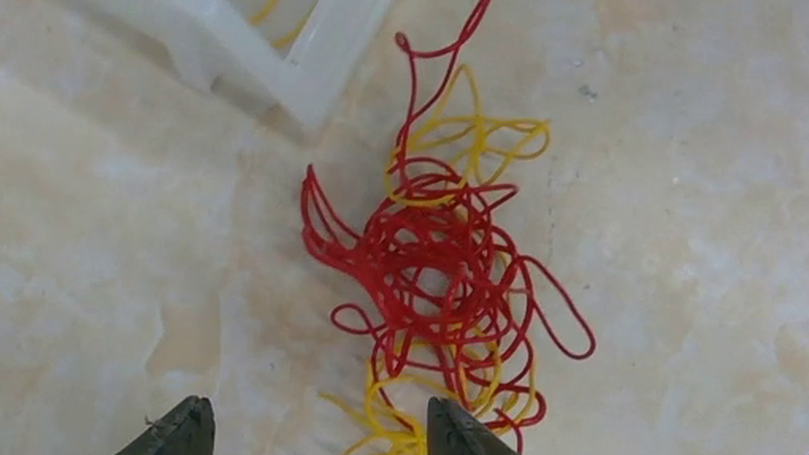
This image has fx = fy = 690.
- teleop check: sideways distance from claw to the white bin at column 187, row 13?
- Should be 41 mm to the left.
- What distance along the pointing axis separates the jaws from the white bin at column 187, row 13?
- 131 mm or so.
